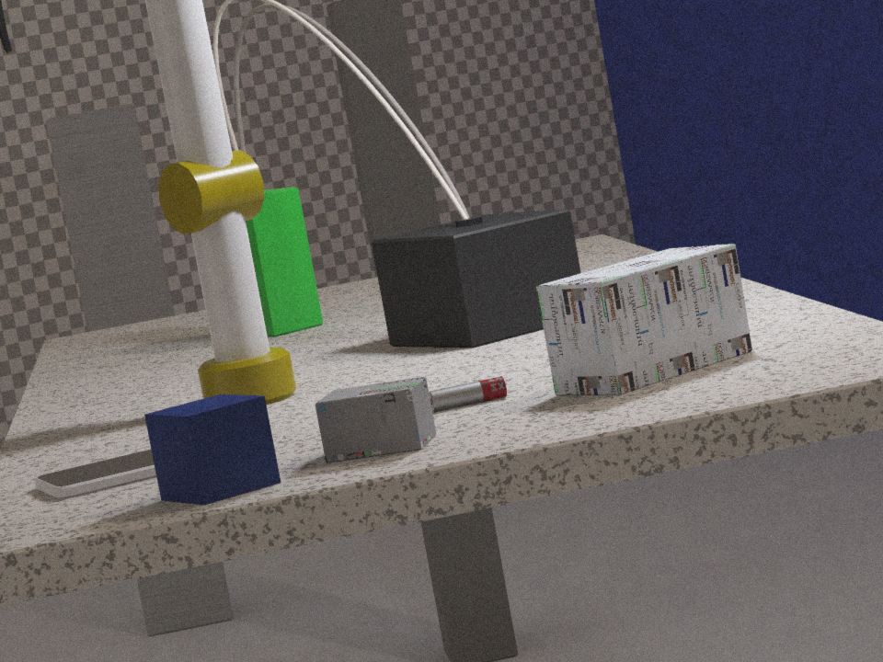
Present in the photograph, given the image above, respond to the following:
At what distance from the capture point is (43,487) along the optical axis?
1.548m

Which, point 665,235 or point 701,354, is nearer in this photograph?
point 701,354

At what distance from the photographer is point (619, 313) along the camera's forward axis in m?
1.532

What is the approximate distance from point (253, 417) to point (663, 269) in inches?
11.83

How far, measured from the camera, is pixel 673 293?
5.135 ft

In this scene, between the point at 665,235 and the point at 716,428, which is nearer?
the point at 716,428

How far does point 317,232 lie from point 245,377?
3.962 m

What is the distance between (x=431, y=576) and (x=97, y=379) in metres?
1.765

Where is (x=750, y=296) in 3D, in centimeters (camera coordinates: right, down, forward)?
(24.1, -2.7, 189.9)

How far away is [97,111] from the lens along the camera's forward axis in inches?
167.96

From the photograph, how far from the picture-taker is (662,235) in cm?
619.4

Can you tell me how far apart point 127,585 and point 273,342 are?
2781mm

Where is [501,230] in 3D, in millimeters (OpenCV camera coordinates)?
(47, -79, 1900)

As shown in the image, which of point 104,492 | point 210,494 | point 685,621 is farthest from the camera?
point 685,621

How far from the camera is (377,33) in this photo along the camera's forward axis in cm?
365.5

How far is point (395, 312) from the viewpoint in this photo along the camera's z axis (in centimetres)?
197.0

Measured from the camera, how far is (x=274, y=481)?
1431 millimetres

